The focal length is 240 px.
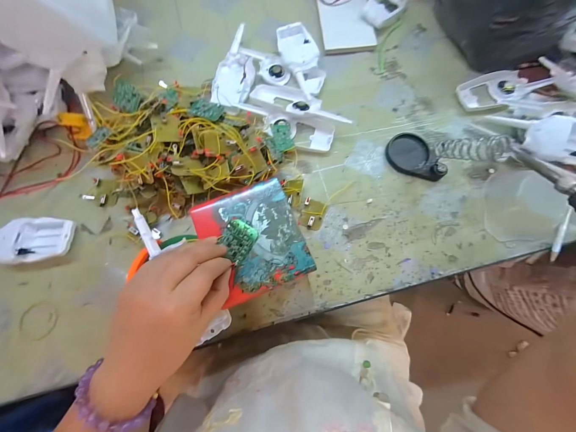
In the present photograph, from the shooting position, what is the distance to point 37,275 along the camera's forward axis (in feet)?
1.115

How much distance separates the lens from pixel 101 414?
188 millimetres

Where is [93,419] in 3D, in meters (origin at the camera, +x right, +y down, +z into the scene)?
(-0.145, 0.151, 0.182)

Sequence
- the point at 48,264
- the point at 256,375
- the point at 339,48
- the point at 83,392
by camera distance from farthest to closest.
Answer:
1. the point at 339,48
2. the point at 48,264
3. the point at 256,375
4. the point at 83,392

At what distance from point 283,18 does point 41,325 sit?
635 millimetres

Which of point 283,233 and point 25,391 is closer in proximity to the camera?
point 283,233

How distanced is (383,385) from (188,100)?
0.465 metres

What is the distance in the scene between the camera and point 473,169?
38.5 centimetres

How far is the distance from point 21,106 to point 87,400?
16.42 inches

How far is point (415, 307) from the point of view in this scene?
978mm

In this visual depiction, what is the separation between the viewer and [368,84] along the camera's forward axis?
17.11 inches

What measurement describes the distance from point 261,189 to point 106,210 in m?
0.257

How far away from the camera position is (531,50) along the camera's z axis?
1.305ft

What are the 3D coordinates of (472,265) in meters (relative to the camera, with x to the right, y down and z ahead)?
(0.261, 0.071, 0.347)

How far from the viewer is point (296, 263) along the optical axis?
0.258 meters

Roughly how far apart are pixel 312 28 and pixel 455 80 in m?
0.273

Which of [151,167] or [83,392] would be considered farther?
[151,167]

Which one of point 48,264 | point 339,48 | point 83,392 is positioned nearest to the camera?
point 83,392

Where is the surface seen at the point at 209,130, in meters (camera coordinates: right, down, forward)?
(-0.105, -0.114, 0.327)

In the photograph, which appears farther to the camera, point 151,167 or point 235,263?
point 151,167

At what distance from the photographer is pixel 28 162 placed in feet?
1.262

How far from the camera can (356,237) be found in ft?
1.174

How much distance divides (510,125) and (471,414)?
40.8 centimetres
